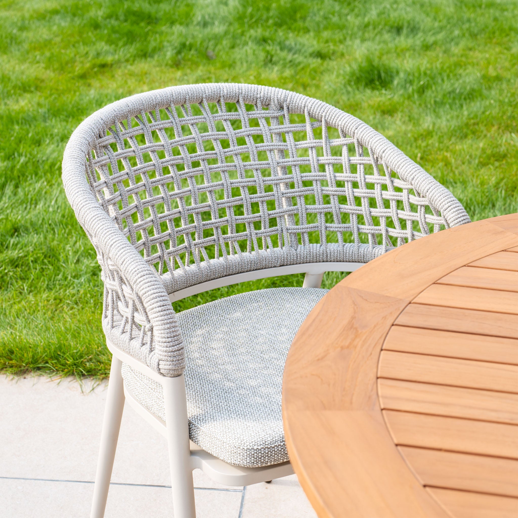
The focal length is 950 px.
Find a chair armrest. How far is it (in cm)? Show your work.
Location: (125, 280)
Edge pixels: (67, 145), (170, 375)
Span in pixels = √((170 - 67)² + (375 - 145)²) = 252 px
Real span ≈ 38.9 cm
Distance = focal length · real span / span in pixels = 950 · 38.9 / 252 = 146.6 cm
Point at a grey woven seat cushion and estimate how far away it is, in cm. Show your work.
Location: (235, 372)
Edge pixels: (208, 451), (266, 289)
Span in pixels = √((266 - 208)² + (451 - 289)²) = 172 px
Real span ≈ 28.7 cm
Distance = focal length · real span / span in pixels = 950 · 28.7 / 172 = 158.5 cm
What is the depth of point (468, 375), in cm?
122.3
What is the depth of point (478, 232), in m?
1.518
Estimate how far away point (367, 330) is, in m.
1.291
